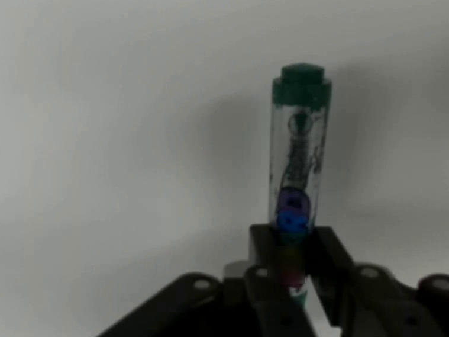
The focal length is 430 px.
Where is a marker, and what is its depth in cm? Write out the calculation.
Location: (300, 137)
Opposite edges: (270, 181), (319, 184)
Size in the image = sqrt((319 - 270)**2 + (184 - 181)**2) = 49 px
Actual size ~ 1.8 cm
Depth = focal length * actual size / size in the image = 430 * 1.8 / 49 = 15.8 cm
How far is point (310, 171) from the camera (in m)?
0.151
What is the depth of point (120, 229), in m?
0.202
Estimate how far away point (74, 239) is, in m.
0.205
